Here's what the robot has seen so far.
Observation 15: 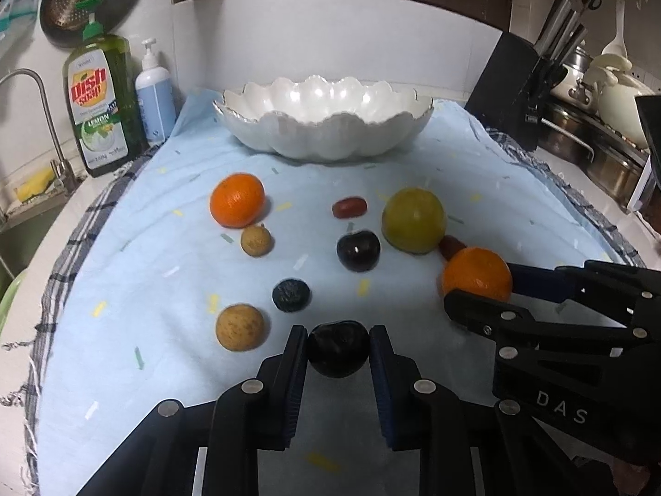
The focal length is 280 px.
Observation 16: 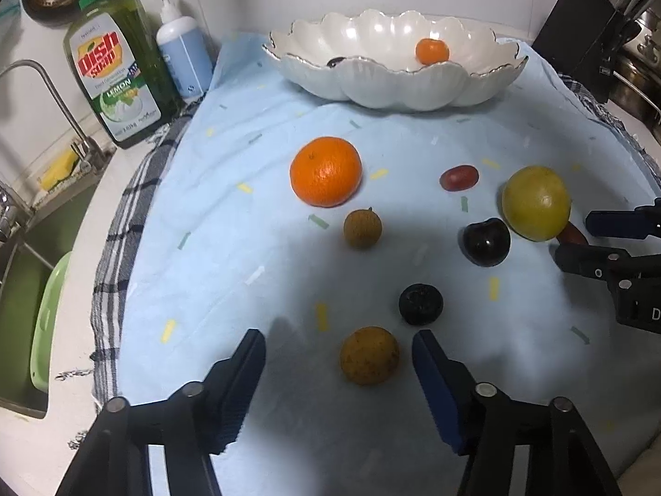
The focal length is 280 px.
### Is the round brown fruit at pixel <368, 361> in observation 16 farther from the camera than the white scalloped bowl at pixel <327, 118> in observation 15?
no

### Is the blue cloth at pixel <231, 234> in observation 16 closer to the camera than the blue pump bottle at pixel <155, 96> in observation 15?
yes

